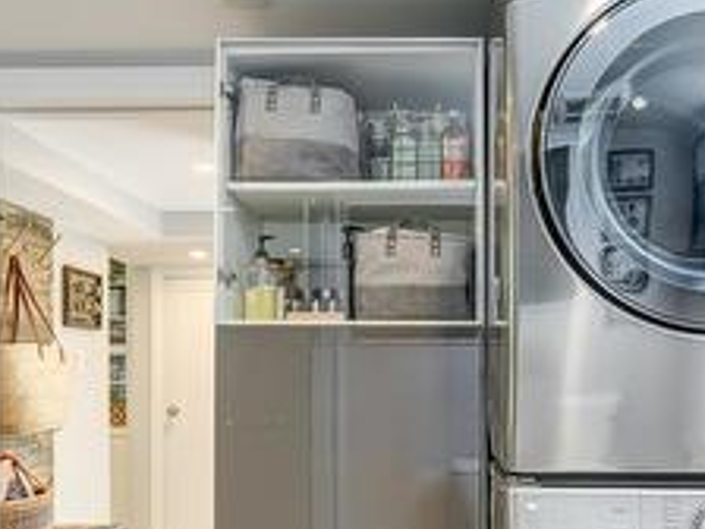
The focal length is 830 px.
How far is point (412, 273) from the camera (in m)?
1.976
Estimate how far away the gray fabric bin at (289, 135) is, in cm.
195.3
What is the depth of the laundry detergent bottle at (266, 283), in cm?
201.8
